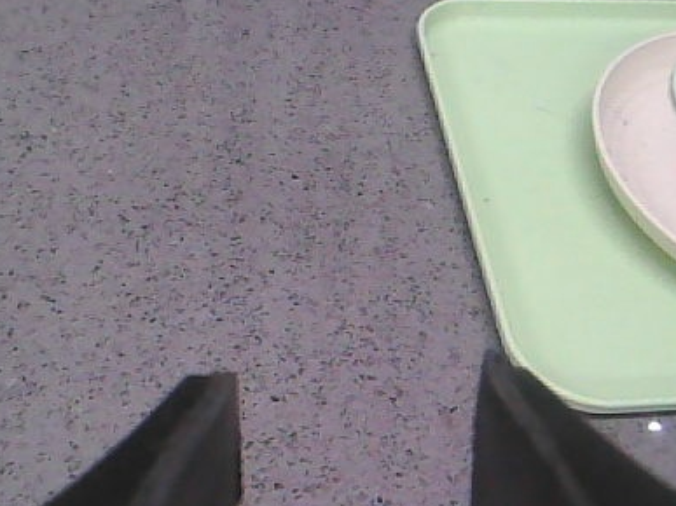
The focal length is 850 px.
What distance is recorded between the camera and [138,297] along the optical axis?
346 millimetres

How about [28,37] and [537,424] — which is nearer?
[537,424]

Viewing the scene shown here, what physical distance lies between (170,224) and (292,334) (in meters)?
0.078

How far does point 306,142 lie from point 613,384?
0.180 metres

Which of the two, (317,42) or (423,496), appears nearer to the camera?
(423,496)

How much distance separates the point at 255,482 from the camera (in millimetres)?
299

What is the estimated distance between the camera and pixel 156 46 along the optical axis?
45.1 cm

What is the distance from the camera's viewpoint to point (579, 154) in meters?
0.422

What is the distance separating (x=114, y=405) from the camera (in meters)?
0.314

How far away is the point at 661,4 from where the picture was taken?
1.644 ft

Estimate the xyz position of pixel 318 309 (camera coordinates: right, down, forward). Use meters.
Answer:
(-0.008, 0.023, 0.349)

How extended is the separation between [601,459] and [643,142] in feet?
1.200

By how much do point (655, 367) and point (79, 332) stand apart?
227 mm

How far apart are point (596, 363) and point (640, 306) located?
0.128 ft

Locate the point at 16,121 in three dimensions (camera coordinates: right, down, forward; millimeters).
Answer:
(-151, -62, 405)

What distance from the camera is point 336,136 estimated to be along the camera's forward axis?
41.8 centimetres

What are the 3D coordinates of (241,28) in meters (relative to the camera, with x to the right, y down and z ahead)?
(-0.053, -0.123, 0.468)

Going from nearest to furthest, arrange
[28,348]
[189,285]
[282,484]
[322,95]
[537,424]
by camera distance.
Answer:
[537,424] → [282,484] → [28,348] → [189,285] → [322,95]

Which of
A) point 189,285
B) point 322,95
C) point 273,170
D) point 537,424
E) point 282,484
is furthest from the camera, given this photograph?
point 322,95

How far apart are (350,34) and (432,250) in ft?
0.527

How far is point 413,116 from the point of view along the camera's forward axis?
432 millimetres

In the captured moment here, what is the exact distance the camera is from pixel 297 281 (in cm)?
35.8

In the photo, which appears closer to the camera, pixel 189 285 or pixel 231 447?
pixel 231 447
